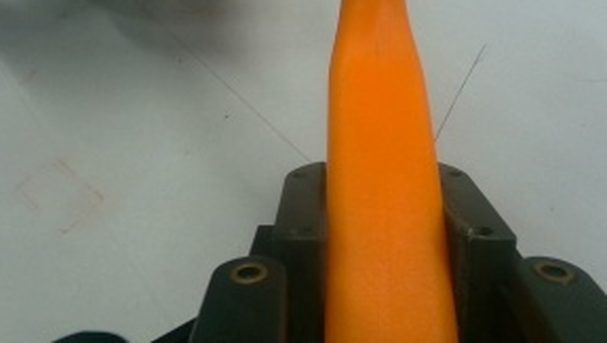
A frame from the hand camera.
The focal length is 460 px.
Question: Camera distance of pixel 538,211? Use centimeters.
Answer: ~19.4 cm

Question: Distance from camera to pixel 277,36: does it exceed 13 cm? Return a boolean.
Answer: true

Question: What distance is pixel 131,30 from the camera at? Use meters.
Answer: ~0.296 m

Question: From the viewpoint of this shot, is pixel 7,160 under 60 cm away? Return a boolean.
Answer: true

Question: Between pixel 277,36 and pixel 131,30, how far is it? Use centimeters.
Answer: ~9.4 cm

